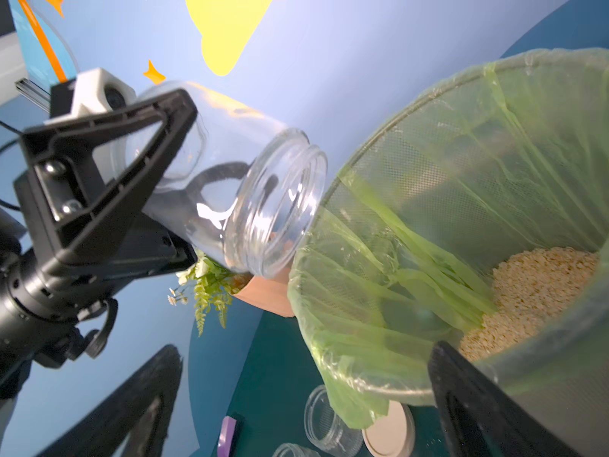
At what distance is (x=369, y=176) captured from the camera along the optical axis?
0.32m

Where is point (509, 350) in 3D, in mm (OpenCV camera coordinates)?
(82, 45, 107)

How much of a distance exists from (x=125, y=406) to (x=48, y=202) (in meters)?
0.10

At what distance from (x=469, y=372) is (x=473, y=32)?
17.66 inches

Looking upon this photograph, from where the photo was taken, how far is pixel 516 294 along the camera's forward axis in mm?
337

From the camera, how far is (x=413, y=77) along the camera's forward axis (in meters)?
0.42

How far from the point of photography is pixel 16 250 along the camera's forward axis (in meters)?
0.18

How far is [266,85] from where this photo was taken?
0.50m

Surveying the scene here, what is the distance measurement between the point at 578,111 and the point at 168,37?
2.023 feet

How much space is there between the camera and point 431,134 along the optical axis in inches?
11.17

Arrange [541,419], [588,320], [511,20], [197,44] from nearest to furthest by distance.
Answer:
[588,320] → [541,419] → [511,20] → [197,44]

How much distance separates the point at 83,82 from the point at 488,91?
0.32m

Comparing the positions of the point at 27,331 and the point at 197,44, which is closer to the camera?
the point at 27,331

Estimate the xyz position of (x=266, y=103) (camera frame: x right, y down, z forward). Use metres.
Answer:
(-0.082, -0.249, 0.531)

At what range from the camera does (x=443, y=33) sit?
0.36 m

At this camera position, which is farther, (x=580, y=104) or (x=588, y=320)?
(x=580, y=104)

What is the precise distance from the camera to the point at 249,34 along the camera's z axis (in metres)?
0.44
